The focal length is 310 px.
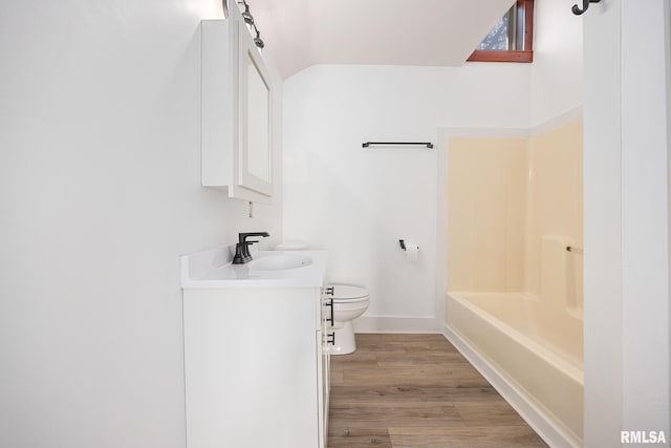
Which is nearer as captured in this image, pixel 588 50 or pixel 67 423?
pixel 67 423

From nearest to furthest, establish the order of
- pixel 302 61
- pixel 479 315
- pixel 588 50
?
pixel 588 50, pixel 479 315, pixel 302 61

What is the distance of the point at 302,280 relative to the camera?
3.43 feet

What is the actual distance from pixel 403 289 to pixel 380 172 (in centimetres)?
102

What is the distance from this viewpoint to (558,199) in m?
2.36

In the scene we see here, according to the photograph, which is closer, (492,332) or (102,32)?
(102,32)

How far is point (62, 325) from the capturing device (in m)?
0.63

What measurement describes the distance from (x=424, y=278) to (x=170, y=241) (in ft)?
7.13

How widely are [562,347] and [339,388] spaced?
1.54 metres

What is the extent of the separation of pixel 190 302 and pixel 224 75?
33.4 inches

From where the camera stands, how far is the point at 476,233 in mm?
2721

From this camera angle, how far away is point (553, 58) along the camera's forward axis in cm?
242

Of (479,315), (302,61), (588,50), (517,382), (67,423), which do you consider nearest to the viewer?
(67,423)

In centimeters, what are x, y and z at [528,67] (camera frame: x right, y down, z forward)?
(165, -134, 268)

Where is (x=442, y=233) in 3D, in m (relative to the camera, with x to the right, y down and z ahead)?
(0.92, 0.08, 2.70)

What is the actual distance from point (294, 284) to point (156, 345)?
17.2 inches

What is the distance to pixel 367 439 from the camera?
1.41 m

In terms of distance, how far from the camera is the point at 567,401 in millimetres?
1311

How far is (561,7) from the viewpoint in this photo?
233cm

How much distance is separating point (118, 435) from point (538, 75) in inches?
132

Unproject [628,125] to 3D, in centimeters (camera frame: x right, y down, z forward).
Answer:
(87, -29, 93)

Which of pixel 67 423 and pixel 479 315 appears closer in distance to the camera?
pixel 67 423

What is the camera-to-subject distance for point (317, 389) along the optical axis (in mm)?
1070
